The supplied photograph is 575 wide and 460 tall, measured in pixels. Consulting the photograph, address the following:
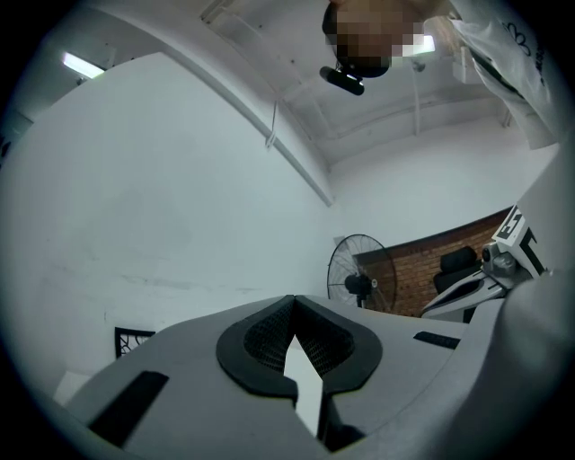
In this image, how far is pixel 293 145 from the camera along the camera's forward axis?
3.764ft

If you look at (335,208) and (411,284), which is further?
(335,208)

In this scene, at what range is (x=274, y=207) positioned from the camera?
78.2 centimetres

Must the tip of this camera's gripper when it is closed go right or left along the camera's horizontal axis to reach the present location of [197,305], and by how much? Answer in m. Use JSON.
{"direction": "left", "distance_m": 0.291}

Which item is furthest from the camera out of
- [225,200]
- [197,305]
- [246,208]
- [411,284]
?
[411,284]

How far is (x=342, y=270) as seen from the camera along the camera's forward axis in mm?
912

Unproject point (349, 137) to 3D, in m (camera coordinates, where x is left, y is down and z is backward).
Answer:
(-0.889, -1.373, -1.692)

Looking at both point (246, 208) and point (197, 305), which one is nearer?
point (197, 305)

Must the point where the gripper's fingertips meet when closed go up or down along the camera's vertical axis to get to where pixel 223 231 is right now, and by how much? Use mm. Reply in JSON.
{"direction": "up", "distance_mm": 46}

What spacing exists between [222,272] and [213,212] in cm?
22.3

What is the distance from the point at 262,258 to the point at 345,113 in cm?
204.3

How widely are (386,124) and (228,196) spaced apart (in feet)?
7.614

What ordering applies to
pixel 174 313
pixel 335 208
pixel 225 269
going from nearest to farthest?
pixel 174 313 → pixel 225 269 → pixel 335 208

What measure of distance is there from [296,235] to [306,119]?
163.3cm

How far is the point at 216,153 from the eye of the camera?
0.525m

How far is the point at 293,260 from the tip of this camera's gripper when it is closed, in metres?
0.701

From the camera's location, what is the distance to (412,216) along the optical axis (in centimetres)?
123.3

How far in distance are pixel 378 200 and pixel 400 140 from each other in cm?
114.6

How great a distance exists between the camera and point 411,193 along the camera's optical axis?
1.288m

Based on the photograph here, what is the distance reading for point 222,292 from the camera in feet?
1.362

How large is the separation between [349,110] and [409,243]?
1808mm

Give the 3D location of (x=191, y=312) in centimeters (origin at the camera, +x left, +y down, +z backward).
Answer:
(29.1, 24.7, -31.4)

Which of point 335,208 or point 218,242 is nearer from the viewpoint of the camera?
point 218,242

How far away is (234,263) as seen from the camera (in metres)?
0.489

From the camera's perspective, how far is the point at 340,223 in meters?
1.715

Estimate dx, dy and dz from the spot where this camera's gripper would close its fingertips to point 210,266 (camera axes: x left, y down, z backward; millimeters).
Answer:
(274, 71, -300)

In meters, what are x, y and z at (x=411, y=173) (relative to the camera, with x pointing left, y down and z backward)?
(-1.572, -0.717, -1.328)
